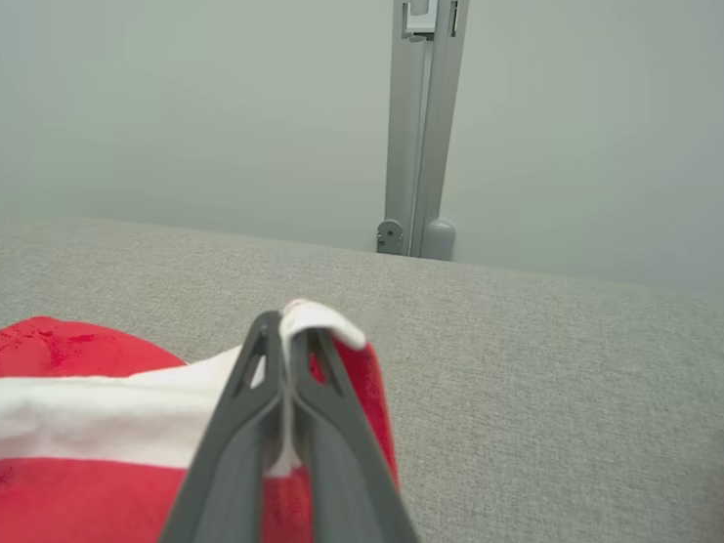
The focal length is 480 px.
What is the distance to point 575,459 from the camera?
0.250m

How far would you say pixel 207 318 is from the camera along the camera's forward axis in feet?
1.045

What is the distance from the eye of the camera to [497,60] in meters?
0.560

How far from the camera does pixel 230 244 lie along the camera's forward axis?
424 millimetres

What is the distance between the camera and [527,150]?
0.608 m

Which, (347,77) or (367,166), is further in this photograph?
(367,166)

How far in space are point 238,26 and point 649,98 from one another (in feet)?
1.505

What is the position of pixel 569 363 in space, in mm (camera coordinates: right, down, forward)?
(119, 54, 305)

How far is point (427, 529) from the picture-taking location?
0.703 feet

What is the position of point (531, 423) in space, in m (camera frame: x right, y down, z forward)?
(0.086, 0.079, 0.266)

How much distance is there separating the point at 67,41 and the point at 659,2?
2.345ft

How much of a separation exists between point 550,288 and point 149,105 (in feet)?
1.932

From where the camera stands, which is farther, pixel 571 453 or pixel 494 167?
pixel 494 167

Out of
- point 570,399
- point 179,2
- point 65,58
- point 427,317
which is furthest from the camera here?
point 65,58

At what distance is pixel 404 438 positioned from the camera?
25.1cm

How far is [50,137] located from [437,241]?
655 mm

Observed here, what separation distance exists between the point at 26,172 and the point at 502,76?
80.2 cm

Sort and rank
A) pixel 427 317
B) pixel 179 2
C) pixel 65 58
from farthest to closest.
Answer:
pixel 65 58, pixel 179 2, pixel 427 317

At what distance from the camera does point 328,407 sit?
79 millimetres

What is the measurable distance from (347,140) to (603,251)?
347 millimetres

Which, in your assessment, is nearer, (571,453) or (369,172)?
(571,453)

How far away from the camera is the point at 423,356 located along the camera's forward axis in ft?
0.988

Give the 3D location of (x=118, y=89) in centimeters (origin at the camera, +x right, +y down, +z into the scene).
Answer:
(-35.5, -27.1, 66.5)
